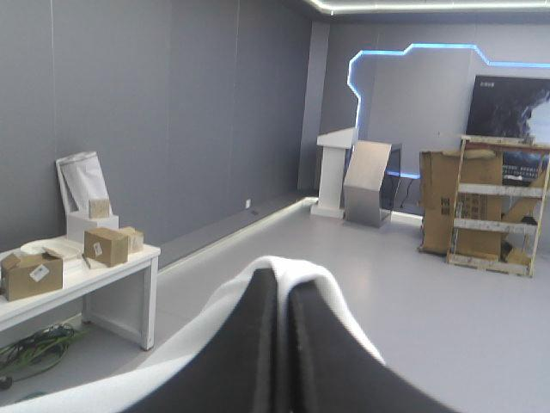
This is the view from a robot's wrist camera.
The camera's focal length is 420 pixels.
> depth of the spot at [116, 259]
About 2.26 m.
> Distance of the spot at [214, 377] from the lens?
About 0.07 m.
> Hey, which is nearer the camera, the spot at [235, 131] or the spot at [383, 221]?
The spot at [235, 131].
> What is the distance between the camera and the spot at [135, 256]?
About 2.39 m.
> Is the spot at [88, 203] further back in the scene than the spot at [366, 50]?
No.
